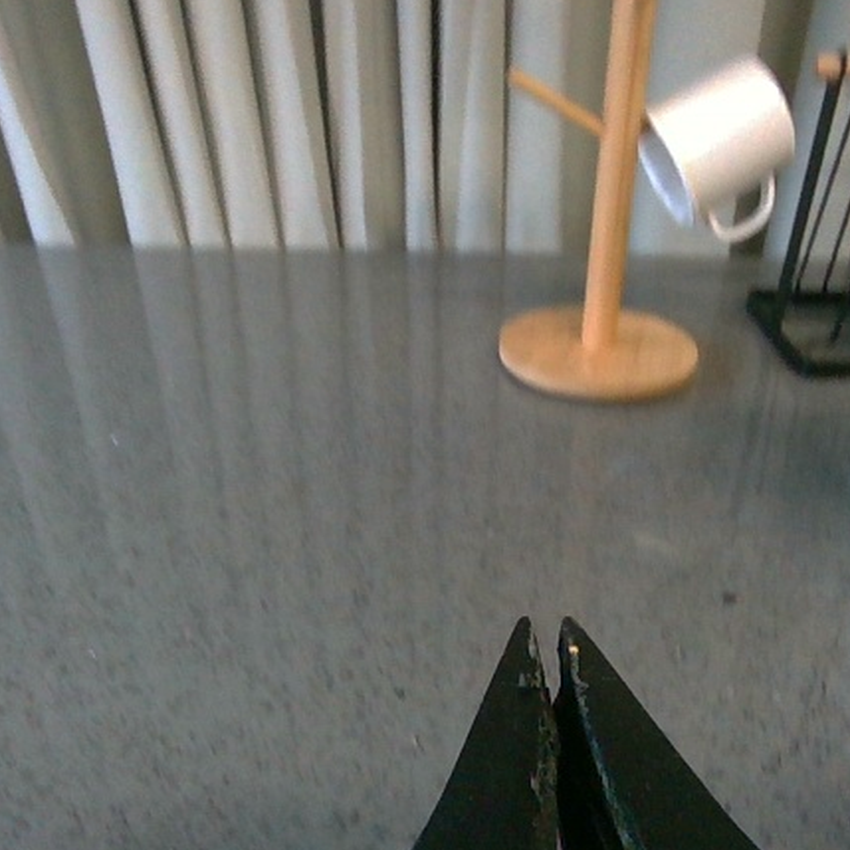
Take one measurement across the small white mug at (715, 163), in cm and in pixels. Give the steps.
Physical span ≈ 8.2 cm
Opposite edges: (658, 195), (791, 121)
Span in the image = √((791 − 658)² + (195 − 121)²) = 152 px
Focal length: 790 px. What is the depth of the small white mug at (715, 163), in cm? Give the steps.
Distance = focal length × physical span ÷ span in the image = 790 × 8.2 ÷ 152 = 42.6 cm
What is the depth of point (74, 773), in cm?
24.5
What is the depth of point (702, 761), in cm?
25.5
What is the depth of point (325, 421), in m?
0.443
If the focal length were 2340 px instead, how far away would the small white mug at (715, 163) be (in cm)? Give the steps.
Distance = focal length × physical span ÷ span in the image = 2340 × 8.2 ÷ 152 = 126.2 cm
